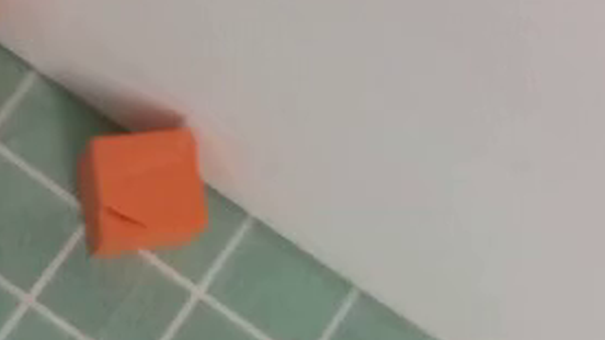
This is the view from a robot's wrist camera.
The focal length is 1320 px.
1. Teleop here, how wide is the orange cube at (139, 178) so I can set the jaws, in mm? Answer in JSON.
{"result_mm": 44}
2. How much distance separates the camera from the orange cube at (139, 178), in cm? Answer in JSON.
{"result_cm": 47.3}
